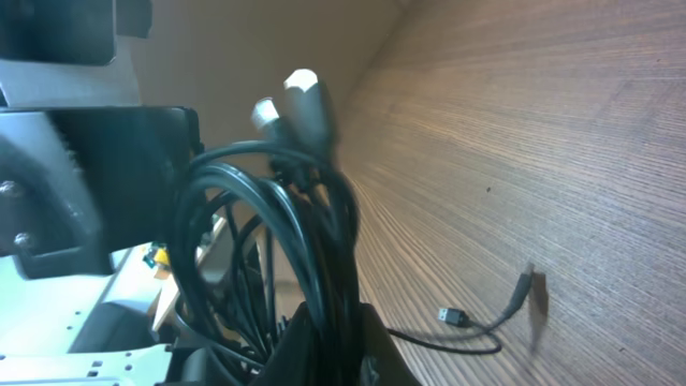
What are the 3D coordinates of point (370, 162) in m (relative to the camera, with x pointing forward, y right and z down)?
(0.590, 0.047, -0.052)

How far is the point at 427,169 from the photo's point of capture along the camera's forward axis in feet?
1.481

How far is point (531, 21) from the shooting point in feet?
1.395

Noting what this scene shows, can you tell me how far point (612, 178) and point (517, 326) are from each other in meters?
0.133

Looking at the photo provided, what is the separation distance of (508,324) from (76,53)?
0.318 m

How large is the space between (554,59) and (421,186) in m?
0.198

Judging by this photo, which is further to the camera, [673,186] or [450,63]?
[450,63]

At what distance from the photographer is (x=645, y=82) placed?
0.908 feet

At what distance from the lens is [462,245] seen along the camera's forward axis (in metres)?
0.347

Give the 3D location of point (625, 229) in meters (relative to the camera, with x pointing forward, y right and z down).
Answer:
(0.239, 0.194, 0.025)

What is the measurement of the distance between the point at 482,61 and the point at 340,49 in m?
0.415

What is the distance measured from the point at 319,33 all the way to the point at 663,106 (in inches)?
26.19

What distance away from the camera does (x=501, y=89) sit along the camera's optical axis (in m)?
0.411

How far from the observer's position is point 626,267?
8.96 inches

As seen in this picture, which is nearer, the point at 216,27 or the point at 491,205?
the point at 491,205

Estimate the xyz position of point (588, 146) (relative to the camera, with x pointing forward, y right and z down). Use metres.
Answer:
(0.289, 0.205, -0.039)

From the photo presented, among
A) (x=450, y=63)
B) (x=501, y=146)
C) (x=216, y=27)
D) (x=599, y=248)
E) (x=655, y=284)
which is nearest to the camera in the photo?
(x=655, y=284)

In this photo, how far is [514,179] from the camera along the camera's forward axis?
0.334m

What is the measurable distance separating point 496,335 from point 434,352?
63mm

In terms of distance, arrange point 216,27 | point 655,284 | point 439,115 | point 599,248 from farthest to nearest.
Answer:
1. point 216,27
2. point 439,115
3. point 599,248
4. point 655,284

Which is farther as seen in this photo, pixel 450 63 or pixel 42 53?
pixel 450 63

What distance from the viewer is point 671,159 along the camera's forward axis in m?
0.237

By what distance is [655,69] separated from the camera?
275 mm
